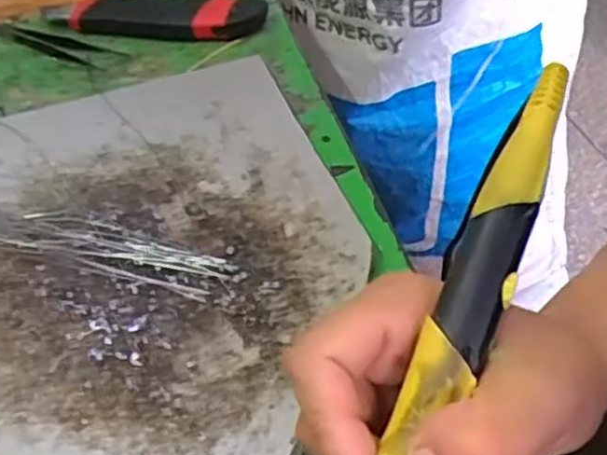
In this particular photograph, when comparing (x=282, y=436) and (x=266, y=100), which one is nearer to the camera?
(x=282, y=436)

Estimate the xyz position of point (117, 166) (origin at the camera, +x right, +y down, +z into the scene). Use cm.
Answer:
(-9.8, -3.2, 39.1)

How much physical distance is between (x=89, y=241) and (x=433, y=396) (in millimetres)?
203

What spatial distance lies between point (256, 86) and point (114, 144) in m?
0.090

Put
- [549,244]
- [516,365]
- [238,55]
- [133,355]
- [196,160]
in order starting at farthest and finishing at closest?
[549,244] > [238,55] > [196,160] > [133,355] > [516,365]

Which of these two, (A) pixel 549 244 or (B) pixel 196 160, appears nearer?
(B) pixel 196 160

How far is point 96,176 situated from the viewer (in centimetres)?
38.7

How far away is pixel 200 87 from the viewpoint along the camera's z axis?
0.433 metres

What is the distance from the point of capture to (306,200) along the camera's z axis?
0.352 m

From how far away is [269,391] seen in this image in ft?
0.907

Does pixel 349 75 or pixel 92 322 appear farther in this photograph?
pixel 349 75

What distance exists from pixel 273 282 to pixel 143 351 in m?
0.061

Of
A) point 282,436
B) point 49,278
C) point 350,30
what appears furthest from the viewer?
point 350,30

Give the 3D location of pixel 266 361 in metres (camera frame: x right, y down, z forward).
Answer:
(-0.015, 0.053, 0.288)

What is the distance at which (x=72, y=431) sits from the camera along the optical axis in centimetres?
27.5

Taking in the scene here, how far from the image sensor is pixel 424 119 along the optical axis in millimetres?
696

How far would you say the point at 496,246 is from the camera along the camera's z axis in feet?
0.682

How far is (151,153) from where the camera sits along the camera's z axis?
1.307 feet

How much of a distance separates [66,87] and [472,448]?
0.389m

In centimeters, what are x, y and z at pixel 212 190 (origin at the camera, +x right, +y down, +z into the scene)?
(-4.6, -1.8, 36.7)

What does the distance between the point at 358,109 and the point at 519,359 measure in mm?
505

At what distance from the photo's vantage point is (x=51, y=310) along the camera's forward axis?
12.56 inches

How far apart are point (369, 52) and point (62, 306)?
404 millimetres
